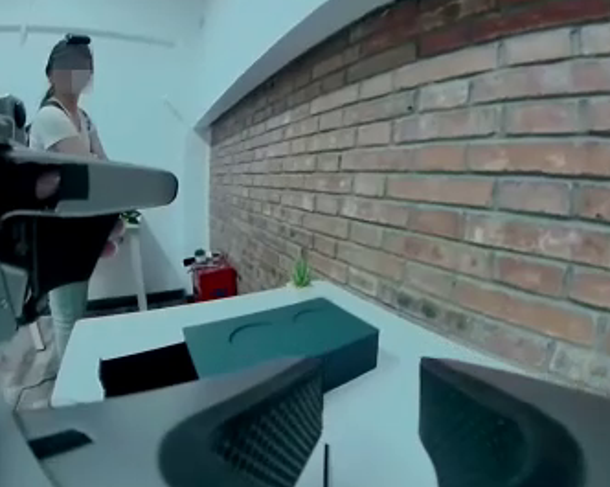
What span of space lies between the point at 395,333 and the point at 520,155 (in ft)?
1.226

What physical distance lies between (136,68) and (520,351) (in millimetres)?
2680

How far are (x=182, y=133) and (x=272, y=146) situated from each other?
138.9 cm

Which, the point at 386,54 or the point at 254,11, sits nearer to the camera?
the point at 386,54

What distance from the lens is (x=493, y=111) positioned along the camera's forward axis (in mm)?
335

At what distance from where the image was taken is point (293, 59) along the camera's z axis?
801 mm

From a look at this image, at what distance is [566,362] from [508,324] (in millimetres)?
106

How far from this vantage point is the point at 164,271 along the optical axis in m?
2.237

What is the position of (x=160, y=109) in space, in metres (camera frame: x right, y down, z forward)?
(-1.144, -0.989, 1.966)

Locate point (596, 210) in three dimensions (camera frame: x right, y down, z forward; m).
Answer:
(0.359, -0.036, 0.226)

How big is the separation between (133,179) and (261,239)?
1045mm

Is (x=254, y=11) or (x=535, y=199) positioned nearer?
(x=535, y=199)

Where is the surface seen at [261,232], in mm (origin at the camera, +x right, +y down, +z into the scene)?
(-183, -45, 1191)

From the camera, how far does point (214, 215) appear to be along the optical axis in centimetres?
201.3

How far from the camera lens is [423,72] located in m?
0.439

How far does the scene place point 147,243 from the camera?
214.4 cm

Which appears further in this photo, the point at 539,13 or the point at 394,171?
the point at 394,171

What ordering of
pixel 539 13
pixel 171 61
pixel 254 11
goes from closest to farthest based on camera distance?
pixel 539 13 < pixel 254 11 < pixel 171 61

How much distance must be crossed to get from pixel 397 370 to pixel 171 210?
2.170 metres

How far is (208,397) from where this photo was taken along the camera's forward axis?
0.078 metres

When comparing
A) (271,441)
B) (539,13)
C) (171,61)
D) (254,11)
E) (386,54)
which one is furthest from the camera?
(171,61)

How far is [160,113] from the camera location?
6.473 feet

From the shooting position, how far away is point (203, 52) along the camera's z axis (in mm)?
1732
